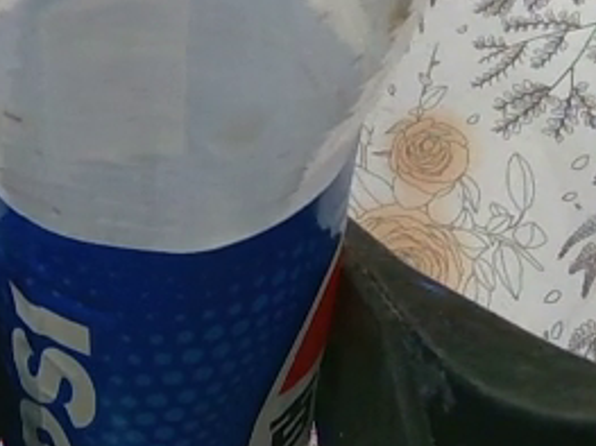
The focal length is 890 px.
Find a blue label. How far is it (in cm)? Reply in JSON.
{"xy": [164, 367], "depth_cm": 9.6}
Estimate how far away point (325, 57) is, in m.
0.08
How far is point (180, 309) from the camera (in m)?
0.09
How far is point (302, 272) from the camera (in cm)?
9.7
